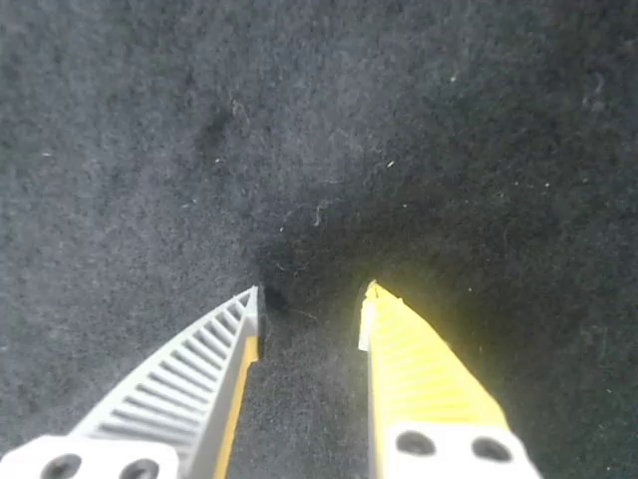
<question>Say the depth of the surface at (47, 208).</question>
<answer>Approx. 4.6 inches</answer>
<question>Say the depth of the surface at (90, 252).</question>
<answer>Approx. 4.7 inches</answer>
<question>Say the depth of the surface at (323, 189).</question>
<answer>Approx. 4.5 inches</answer>
<question>Say the depth of the surface at (208, 432).</question>
<answer>Approx. 3.2 inches</answer>
<question>Say the depth of the surface at (200, 121).</question>
<answer>Approx. 4.3 inches</answer>
<question>Say the depth of the surface at (502, 394).</question>
<answer>Approx. 5.2 inches</answer>
<question>Guess how far the surface at (486, 329) is from the lens.</question>
<answer>Approx. 5.0 inches</answer>
